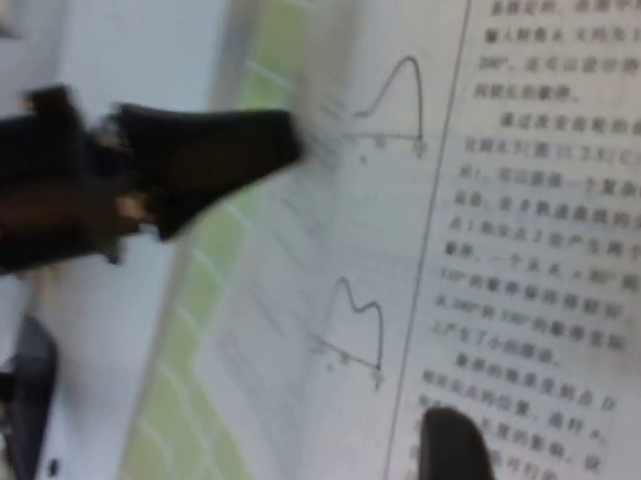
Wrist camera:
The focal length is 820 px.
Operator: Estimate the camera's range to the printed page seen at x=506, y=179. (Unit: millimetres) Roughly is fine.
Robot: 244 mm
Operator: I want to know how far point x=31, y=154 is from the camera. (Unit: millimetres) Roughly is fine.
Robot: 322 mm
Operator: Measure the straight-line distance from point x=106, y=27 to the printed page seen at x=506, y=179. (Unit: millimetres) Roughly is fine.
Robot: 802 mm
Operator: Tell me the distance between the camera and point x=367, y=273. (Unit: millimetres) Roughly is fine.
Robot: 297 mm
